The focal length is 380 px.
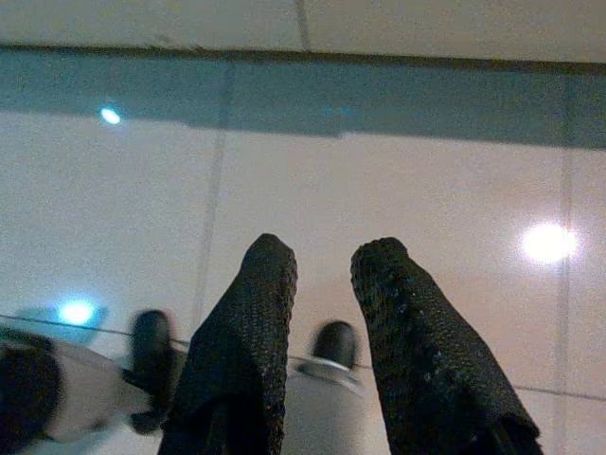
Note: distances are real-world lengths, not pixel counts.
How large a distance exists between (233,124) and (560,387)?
65.3 centimetres

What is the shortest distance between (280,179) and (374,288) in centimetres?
56.9

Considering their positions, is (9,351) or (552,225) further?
(552,225)

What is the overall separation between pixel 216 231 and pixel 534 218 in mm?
513

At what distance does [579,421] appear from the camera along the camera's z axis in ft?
1.80

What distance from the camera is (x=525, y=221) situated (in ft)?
1.99

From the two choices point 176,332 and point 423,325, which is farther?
point 176,332

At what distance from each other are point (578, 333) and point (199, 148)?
667 mm

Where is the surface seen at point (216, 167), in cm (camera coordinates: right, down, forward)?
(-15.0, -9.4, 66.0)

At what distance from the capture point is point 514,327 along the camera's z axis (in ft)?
1.91

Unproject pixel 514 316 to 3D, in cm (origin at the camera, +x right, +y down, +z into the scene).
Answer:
(32.2, 14.4, 58.4)

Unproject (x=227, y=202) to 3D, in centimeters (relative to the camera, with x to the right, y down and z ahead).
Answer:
(-12.9, -3.3, 65.0)

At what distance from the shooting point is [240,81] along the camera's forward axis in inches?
26.54

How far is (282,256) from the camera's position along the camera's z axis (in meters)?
0.09

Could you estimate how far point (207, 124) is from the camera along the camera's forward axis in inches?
26.44

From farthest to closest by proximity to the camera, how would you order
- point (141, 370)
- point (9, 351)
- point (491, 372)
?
point (141, 370)
point (9, 351)
point (491, 372)

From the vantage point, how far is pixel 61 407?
300 millimetres

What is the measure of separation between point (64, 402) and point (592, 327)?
0.68m

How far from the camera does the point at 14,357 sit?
277 millimetres

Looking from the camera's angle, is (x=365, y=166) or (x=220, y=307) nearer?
(x=220, y=307)

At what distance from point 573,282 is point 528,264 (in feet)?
0.22

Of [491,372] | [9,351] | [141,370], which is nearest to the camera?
[491,372]

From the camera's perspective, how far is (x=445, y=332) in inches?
2.55
